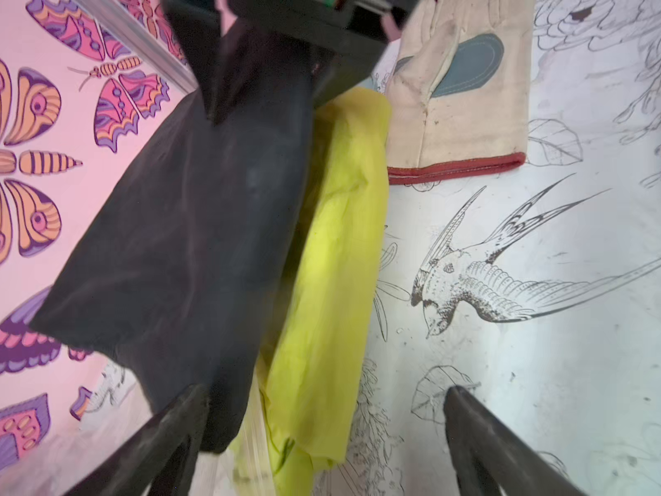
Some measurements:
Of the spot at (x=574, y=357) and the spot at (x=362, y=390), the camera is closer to the spot at (x=574, y=357).
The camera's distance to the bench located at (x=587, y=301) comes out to 17.3 centimetres.
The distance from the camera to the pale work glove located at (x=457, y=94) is 26.5 centimetres.
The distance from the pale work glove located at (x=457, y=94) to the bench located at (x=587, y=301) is 19.4 centimetres.
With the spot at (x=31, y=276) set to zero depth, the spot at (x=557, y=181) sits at -22.5 centimetres.
